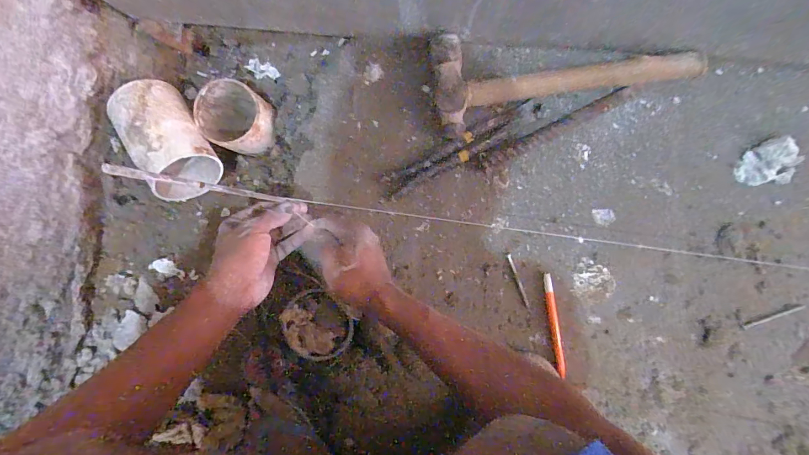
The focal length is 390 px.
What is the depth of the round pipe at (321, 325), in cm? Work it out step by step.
Edge pixels: (278, 321), (355, 321)
Real span ≈ 10.6 cm
Span in the image = 355 - 278 = 77 px
Depth = focal length × real span / span in the image = 390 × 10.6 / 77 = 53.7 cm
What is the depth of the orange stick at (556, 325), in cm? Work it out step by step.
Edge pixels: (545, 272), (562, 377)
Real span ≈ 13.3 cm
Span in the image = √((562 - 545)² + (377 - 272)²) = 106 px
Depth = focal length × real span / span in the image = 390 × 13.3 / 106 = 48.9 cm
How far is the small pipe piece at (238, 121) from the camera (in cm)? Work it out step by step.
Edge pixels: (192, 116), (274, 116)
Real span ≈ 11.6 cm
Span in the image = 274 - 192 = 82 px
Depth = focal length × real span / span in the image = 390 × 11.6 / 82 = 55.2 cm
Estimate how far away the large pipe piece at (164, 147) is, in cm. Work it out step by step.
Edge pixels: (129, 82), (198, 196)
Real span ≈ 17.8 cm
Span in the image = √((198 - 129)² + (196 - 82)²) = 133 px
Depth = focal length × real span / span in the image = 390 × 17.8 / 133 = 52.2 cm
